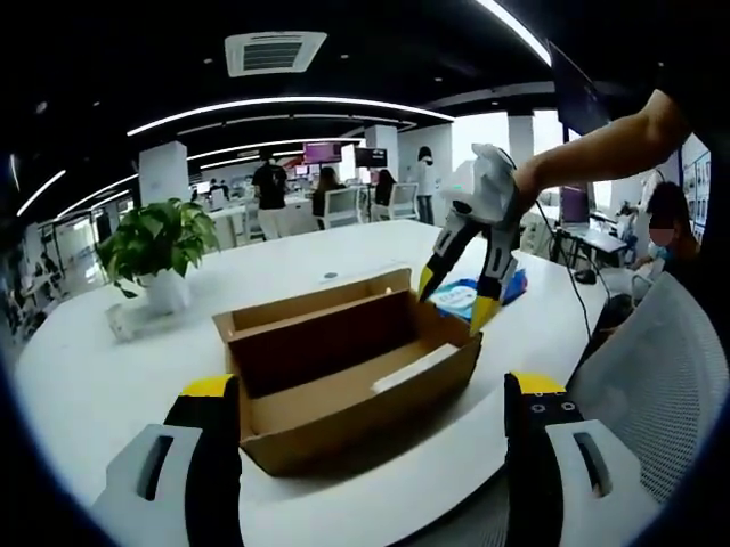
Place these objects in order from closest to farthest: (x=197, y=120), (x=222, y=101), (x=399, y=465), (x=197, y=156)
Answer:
(x=399, y=465) → (x=222, y=101) → (x=197, y=120) → (x=197, y=156)

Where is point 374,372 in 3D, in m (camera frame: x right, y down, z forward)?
(0.002, 0.148, 0.333)

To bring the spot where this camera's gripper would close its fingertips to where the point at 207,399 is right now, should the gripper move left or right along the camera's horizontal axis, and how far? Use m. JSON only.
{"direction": "left", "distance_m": 0.064}

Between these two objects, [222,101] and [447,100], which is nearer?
[222,101]

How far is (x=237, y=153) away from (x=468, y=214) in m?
7.03

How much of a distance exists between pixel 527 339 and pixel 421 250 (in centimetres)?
54.0

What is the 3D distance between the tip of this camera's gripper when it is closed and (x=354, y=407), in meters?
0.09

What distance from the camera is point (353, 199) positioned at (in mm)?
2871

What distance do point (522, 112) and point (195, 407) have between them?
18.957 ft

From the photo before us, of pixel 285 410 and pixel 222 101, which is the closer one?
pixel 285 410

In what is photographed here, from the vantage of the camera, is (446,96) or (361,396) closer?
(361,396)

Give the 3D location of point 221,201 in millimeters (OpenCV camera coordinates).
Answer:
(-3412, -1575, 4503)

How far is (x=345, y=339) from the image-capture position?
13.59 inches

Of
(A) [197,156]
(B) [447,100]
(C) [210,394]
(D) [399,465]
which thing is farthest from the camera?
(A) [197,156]

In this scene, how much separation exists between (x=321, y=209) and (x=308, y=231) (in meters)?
0.56

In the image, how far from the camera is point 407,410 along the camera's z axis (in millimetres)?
234

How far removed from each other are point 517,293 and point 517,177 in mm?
356

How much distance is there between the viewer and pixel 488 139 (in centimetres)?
445.4

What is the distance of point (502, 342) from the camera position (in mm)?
369

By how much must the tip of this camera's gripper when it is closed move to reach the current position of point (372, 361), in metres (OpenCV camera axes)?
(0.001, 0.089, 0.229)

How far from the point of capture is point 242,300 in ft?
1.81

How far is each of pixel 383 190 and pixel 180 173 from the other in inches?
180.35

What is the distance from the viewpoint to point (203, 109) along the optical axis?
2.61m

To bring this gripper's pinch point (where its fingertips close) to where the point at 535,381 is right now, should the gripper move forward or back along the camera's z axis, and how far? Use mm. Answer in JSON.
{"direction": "back", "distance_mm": 39}

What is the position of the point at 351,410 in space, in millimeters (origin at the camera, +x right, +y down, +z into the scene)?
(-19, 123, 186)

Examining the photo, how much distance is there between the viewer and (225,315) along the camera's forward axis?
33.5 cm

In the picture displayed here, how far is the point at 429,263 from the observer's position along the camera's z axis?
296mm
